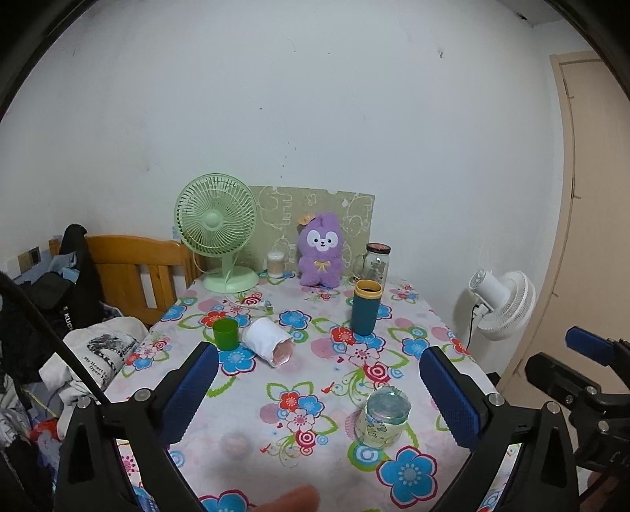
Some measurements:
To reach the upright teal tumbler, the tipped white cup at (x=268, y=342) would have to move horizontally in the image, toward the right.
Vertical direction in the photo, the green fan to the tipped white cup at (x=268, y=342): down.
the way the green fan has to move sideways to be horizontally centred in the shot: right.
